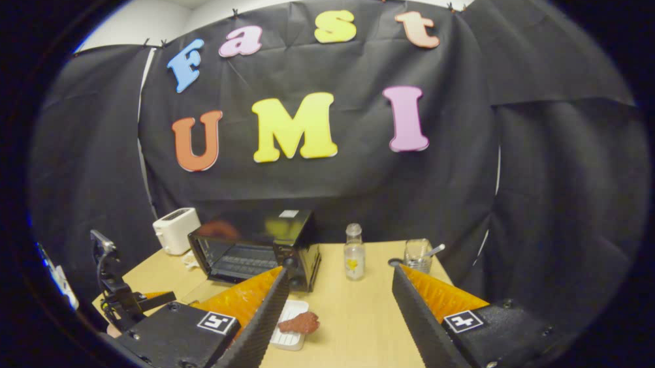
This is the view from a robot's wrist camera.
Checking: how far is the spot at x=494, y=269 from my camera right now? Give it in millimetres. around 628 mm
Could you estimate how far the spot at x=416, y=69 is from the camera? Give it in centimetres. around 69.4 cm
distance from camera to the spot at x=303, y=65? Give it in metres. around 0.754 m
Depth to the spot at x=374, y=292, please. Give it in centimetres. around 48.9 cm
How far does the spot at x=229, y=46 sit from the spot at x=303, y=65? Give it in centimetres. around 42.6 cm
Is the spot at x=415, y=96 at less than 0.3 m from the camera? no
